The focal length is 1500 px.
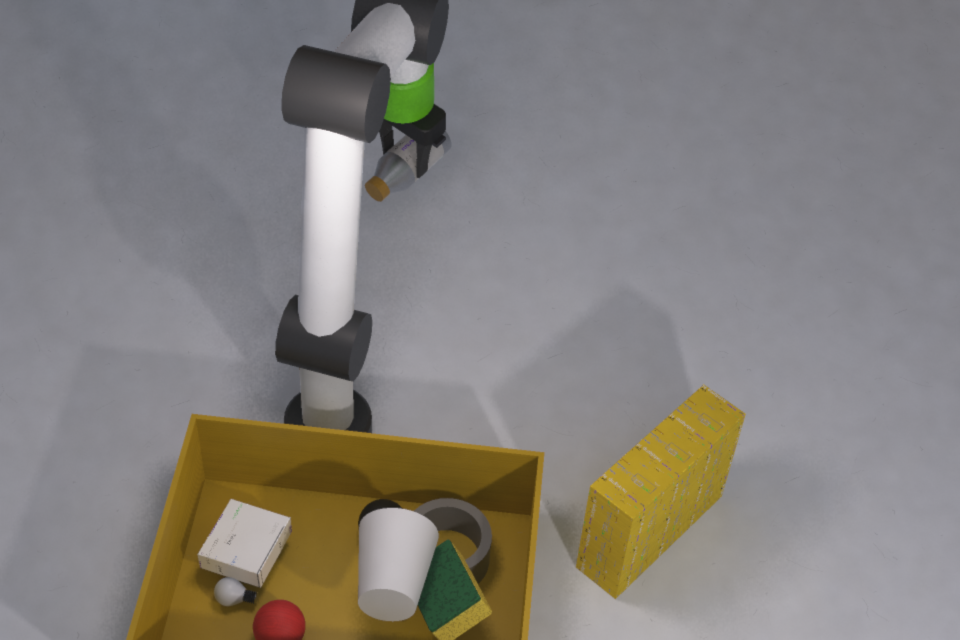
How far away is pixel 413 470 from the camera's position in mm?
1724

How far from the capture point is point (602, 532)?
1.640 meters

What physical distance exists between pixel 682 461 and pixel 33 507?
0.749m

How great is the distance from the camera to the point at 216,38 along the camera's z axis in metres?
2.332

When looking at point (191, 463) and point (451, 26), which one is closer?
point (191, 463)

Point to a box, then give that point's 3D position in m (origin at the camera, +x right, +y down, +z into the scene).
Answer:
[658, 490], at (0.190, 0.182, 1.604)

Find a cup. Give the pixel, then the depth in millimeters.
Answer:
(393,562), 1552 millimeters

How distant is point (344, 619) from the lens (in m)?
1.664

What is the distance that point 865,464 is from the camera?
1844mm

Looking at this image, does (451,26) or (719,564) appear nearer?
(719,564)

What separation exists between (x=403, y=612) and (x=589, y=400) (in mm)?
442

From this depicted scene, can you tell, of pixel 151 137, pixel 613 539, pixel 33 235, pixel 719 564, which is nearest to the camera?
pixel 613 539

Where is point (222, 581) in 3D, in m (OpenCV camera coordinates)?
(-0.283, 0.288, 1.654)

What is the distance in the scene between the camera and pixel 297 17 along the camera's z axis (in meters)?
2.377

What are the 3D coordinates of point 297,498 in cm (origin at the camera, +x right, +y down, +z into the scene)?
(-21.4, 21.0, 176.7)

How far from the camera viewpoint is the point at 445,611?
5.144ft

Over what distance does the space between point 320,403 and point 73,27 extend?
92.1cm

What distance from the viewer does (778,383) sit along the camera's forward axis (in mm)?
1924

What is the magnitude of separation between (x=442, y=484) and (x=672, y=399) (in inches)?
13.37
